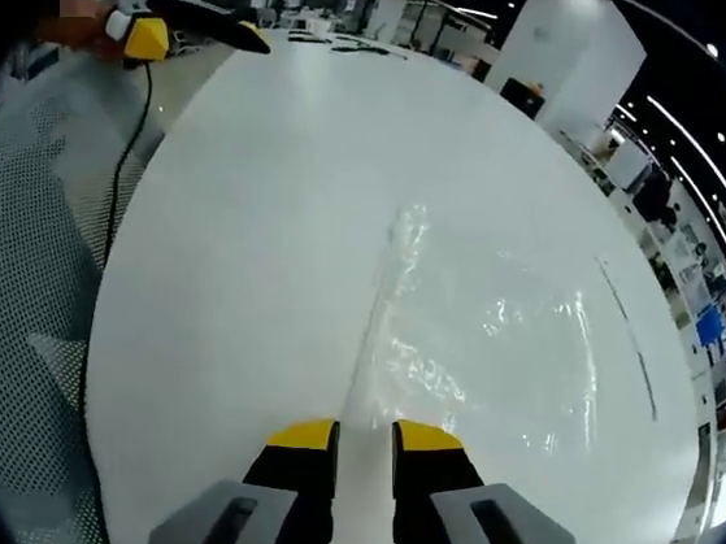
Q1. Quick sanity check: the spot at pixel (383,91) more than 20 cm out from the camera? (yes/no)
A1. yes

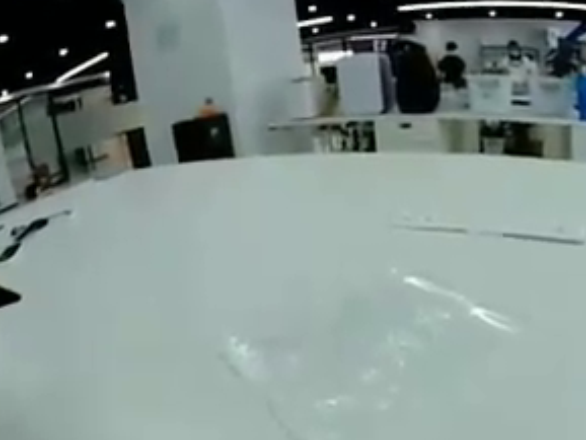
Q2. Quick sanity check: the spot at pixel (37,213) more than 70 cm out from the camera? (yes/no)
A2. yes

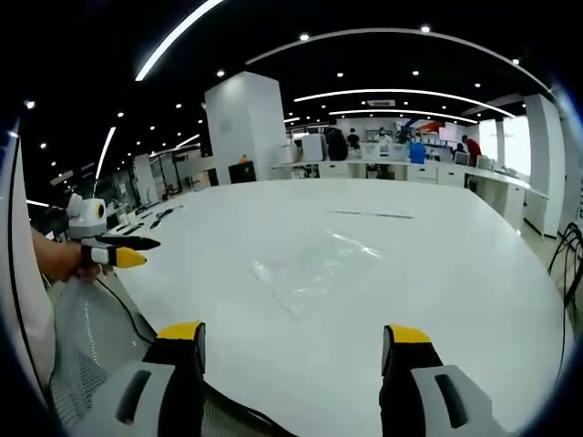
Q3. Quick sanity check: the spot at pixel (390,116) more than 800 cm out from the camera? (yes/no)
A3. no

